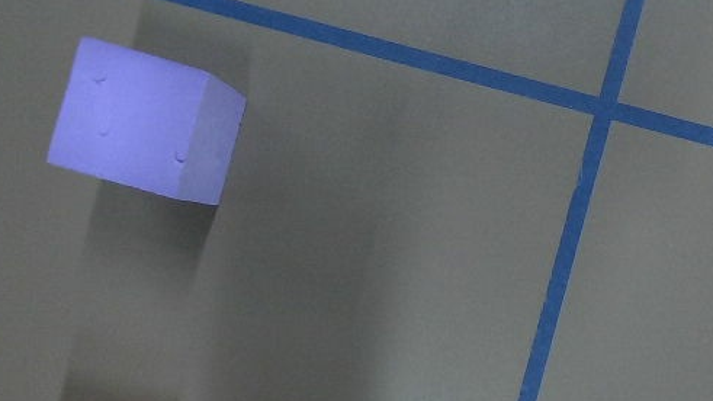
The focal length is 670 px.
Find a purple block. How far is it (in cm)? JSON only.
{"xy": [145, 121], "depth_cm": 30.4}
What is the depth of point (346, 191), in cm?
36.6
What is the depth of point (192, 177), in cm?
31.7
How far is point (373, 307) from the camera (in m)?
0.368
